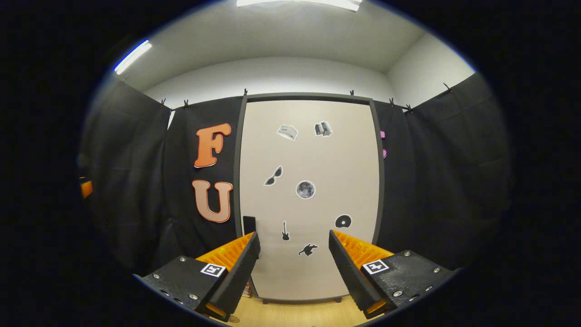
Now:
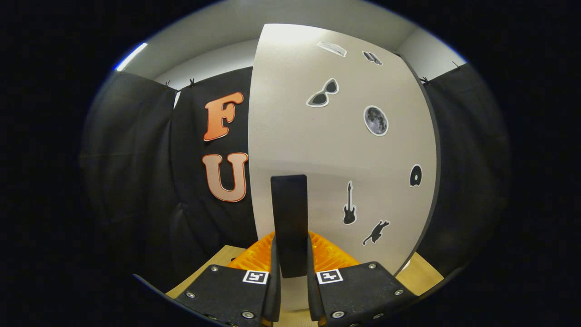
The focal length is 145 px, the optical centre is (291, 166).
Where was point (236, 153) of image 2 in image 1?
[222, 183]
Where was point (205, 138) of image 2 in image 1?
[195, 164]
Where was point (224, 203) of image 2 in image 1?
[210, 223]
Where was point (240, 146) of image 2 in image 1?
[226, 176]
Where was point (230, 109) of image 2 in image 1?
[218, 140]
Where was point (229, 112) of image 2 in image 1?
[218, 143]
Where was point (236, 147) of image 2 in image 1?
[222, 176]
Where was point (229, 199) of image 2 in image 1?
[215, 220]
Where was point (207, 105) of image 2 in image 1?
[198, 132]
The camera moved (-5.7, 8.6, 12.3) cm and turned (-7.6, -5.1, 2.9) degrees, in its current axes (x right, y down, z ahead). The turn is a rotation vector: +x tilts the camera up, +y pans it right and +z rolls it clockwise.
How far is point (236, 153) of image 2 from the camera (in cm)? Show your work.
In image 1: (222, 183)
Lens distortion: too large to triangulate
Depth ≈ 67.4 cm
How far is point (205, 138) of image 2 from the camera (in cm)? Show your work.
In image 1: (195, 164)
Lens distortion: too large to triangulate
Depth ≈ 71.1 cm
